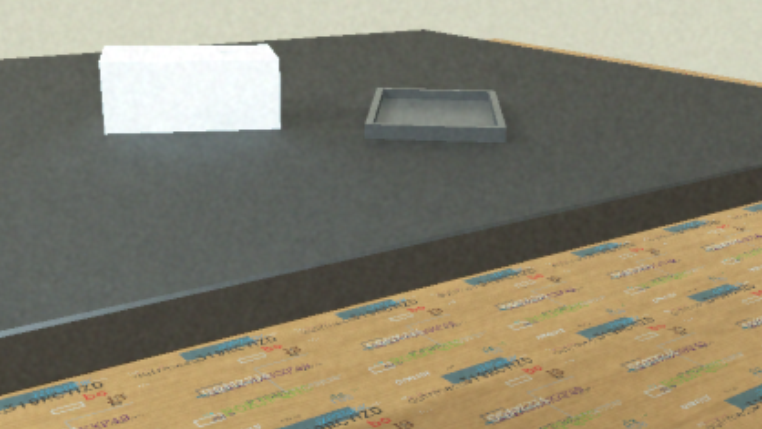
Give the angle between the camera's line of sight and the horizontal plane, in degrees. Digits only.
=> 17
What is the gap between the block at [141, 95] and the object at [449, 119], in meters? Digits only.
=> 0.071
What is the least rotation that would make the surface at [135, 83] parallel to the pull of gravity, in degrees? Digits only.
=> 0
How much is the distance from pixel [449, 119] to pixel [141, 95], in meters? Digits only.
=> 0.256
